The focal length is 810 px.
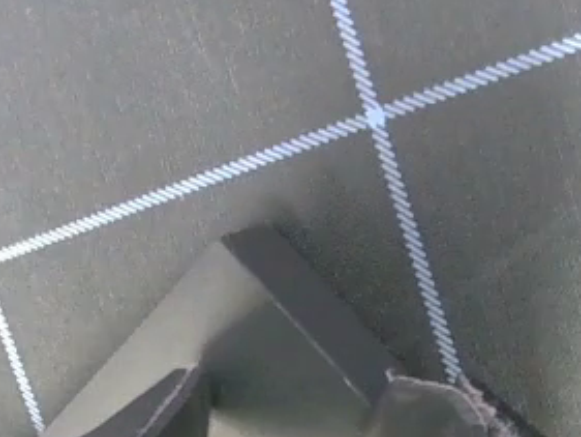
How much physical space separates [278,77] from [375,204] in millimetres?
32

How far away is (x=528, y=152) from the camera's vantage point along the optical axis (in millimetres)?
151

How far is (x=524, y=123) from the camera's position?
150mm

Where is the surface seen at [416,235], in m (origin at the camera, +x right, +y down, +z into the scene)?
(0.025, 0.003, 0.160)

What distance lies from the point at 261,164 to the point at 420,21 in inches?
1.68

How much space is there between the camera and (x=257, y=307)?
0.508 feet

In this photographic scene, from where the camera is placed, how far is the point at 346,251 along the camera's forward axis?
0.165 metres

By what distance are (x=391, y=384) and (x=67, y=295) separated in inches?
3.31

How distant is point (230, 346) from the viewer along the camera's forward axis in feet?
0.518

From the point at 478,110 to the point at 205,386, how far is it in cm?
7.2

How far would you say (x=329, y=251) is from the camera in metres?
0.167

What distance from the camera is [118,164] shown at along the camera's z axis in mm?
182

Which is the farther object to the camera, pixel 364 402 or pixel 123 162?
pixel 123 162

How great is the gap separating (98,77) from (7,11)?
0.027 m

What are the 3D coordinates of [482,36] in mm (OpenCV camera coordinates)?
(36, -33, 151)

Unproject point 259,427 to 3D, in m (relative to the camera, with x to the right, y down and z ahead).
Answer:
(-0.006, 0.041, 0.156)

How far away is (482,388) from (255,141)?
7.0 centimetres

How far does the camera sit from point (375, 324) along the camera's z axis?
0.164m

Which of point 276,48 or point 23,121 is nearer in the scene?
point 276,48

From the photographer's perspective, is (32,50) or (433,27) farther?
(32,50)

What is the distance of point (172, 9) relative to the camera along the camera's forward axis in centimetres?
17.2
